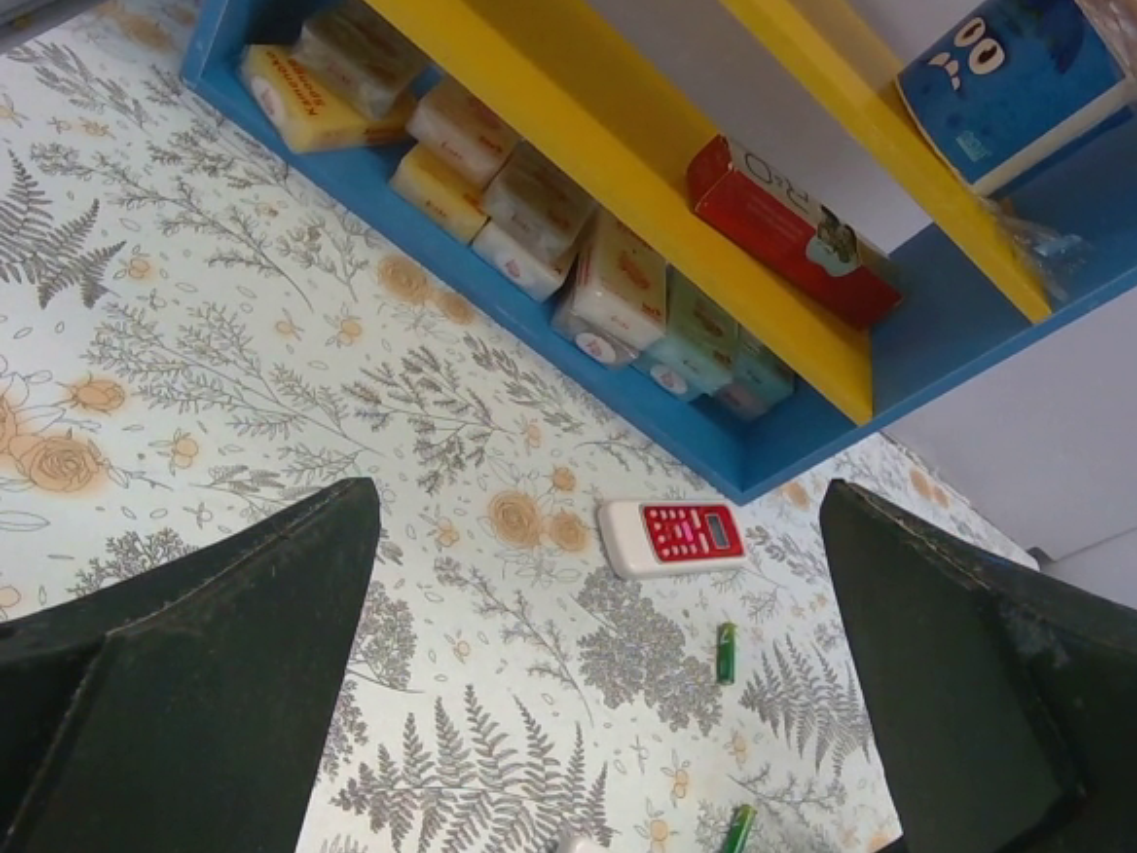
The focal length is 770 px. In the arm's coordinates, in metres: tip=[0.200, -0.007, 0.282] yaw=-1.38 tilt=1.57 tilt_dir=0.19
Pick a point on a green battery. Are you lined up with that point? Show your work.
Green battery: at (746, 815)
Spot straight below the gripper: (189, 775)
Offset right in the image ≈ 0.319 m
Offset up in the image ≈ 0.025 m, after correcting for the viewing angle (in raw pixels, the point is below the landing spot)
Image right, in the arm's axes = (cos(yaw), sin(yaw)) = (cos(-1.38), sin(-1.38)) = (0.190, -0.982)
Image up, in the arm's axes = (-sin(yaw), cos(yaw)) = (0.982, 0.190)
Move = offset right × image right + offset up × image up = 0.319 × (0.190, -0.982) + 0.025 × (0.982, 0.190) = (0.085, -0.309) m
Goal = tip + move = (0.200, -0.007) + (0.085, -0.309) = (0.285, -0.316) m
Length of the move = √(0.085² + (-0.309)²) = 0.320 m
Lined up (within 0.02 m)? 0.320 ≥ 0.02, so no
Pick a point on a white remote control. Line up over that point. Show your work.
White remote control: at (655, 538)
Spot straight below the gripper: (189, 775)
Offset right in the image ≈ 0.239 m
Offset up in the image ≈ 0.187 m
Image right, in the arm's axes = (cos(yaw), sin(yaw)) = (cos(-1.38), sin(-1.38)) = (0.190, -0.982)
Image up, in the arm's axes = (-sin(yaw), cos(yaw)) = (0.982, 0.190)
Move = offset right × image right + offset up × image up = 0.239 × (0.190, -0.982) + 0.187 × (0.982, 0.190) = (0.229, -0.199) m
Goal = tip + move = (0.200, -0.007) + (0.229, -0.199) = (0.429, -0.206) m
Length of the move = √(0.229² + (-0.199)²) = 0.303 m
Lined up to begin with (within 0.02 m)? 0.303 ≥ 0.02, so no
